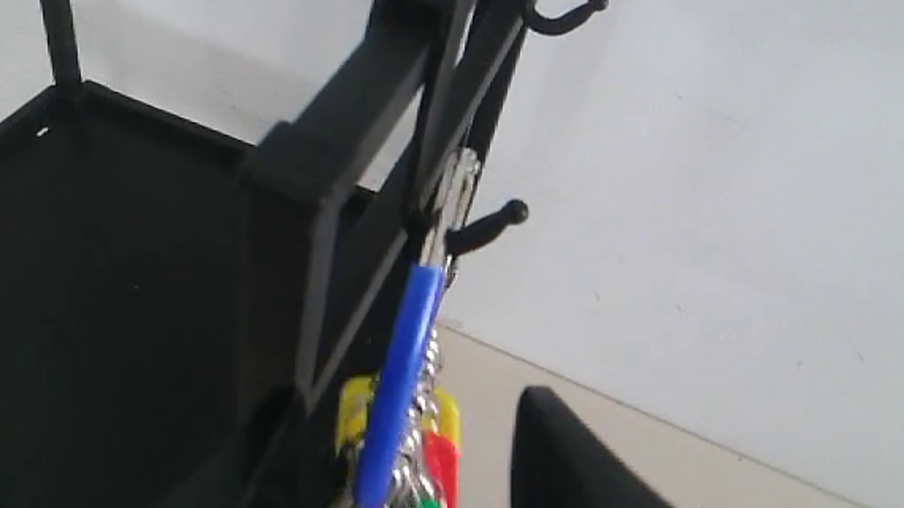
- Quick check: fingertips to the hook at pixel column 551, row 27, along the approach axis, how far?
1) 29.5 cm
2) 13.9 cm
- 2)
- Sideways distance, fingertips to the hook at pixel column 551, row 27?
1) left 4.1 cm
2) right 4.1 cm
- 2)
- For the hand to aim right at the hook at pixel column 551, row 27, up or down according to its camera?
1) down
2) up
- 2)
